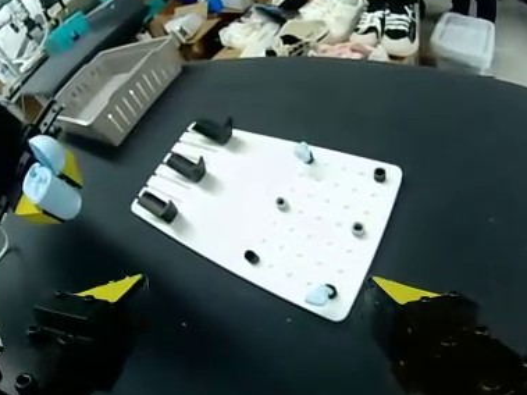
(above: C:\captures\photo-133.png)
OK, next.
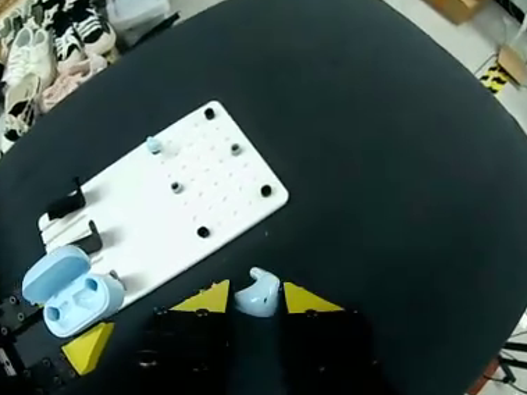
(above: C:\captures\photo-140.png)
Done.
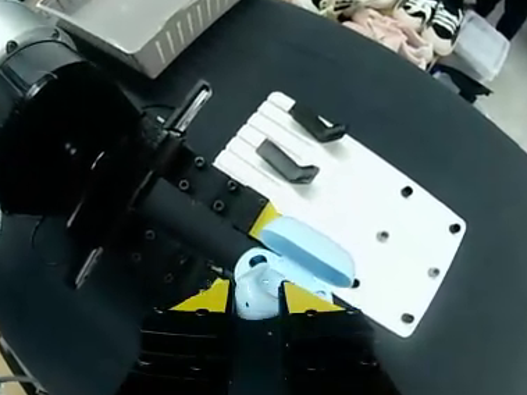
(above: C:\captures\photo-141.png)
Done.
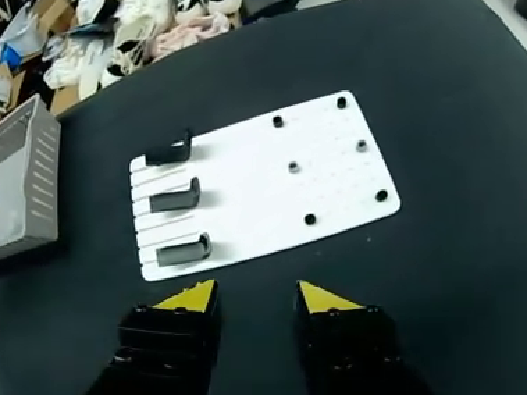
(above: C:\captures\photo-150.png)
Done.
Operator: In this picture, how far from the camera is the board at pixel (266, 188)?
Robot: Around 32.1cm
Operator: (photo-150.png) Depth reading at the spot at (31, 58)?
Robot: Around 130.1cm
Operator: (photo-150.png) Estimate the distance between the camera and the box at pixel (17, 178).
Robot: Around 41.7cm
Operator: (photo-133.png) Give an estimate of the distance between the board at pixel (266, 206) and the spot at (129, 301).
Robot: Around 22.2cm
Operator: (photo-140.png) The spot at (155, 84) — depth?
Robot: Around 37.8cm
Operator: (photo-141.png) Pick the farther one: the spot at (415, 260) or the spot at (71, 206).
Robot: The spot at (415, 260)
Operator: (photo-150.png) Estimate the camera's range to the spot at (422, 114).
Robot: Around 32.0cm
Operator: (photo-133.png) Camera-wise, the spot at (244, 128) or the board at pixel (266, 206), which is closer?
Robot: The board at pixel (266, 206)
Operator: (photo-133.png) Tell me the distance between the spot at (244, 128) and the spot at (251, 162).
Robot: Around 7.1cm
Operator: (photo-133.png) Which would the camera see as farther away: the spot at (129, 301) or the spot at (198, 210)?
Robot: The spot at (198, 210)
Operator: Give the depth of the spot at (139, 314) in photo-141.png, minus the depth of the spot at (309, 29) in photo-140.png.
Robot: -11.0cm
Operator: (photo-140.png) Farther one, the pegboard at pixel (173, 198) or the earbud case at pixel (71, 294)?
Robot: The pegboard
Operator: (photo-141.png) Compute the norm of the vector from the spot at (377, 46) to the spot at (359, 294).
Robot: Around 34.9cm
